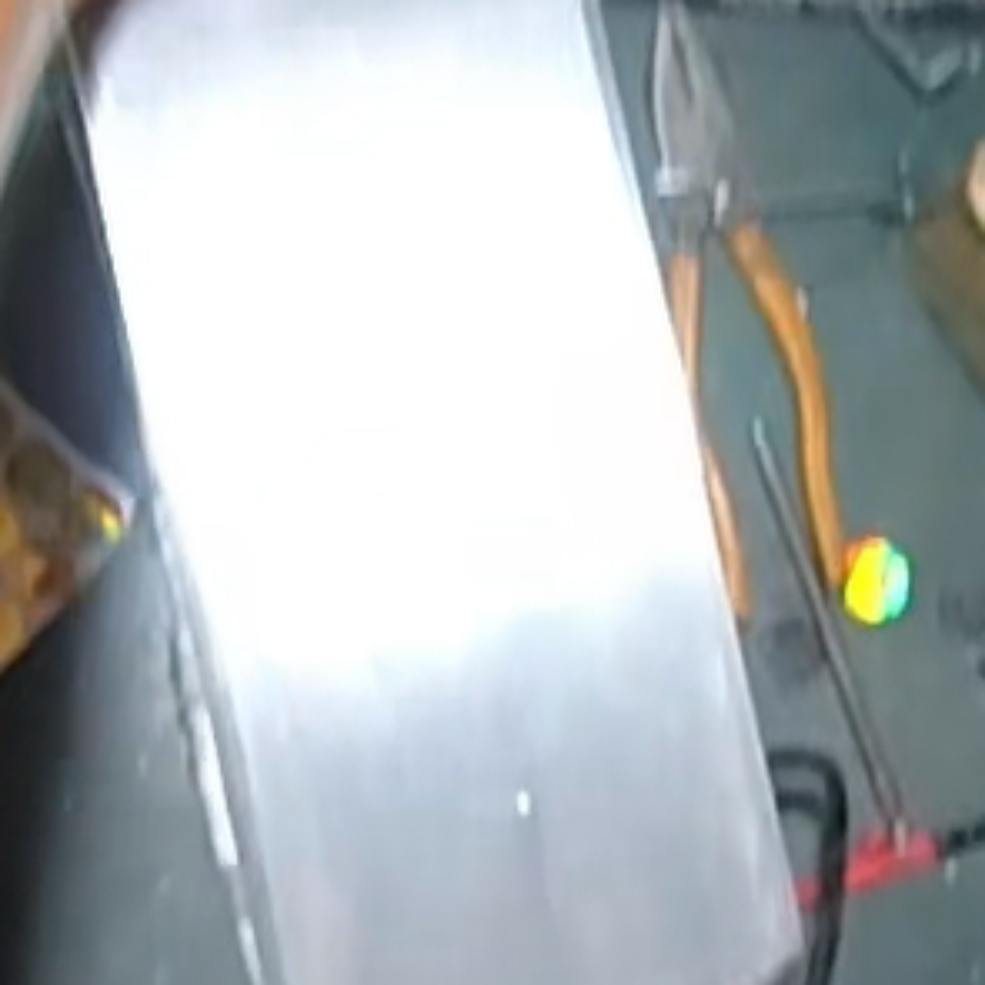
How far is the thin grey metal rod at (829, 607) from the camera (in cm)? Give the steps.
Edge pixels: (754, 414), (899, 834)
Physical size ≈ 14.9 cm
Size in the image = √((899 − 754)² + (834 − 414)²) = 444 px
Focal length ≈ 1960 px
Distance from the camera = focal length × physical size ÷ size in the image = 1960 × 14.9 ÷ 444 = 65.8 cm
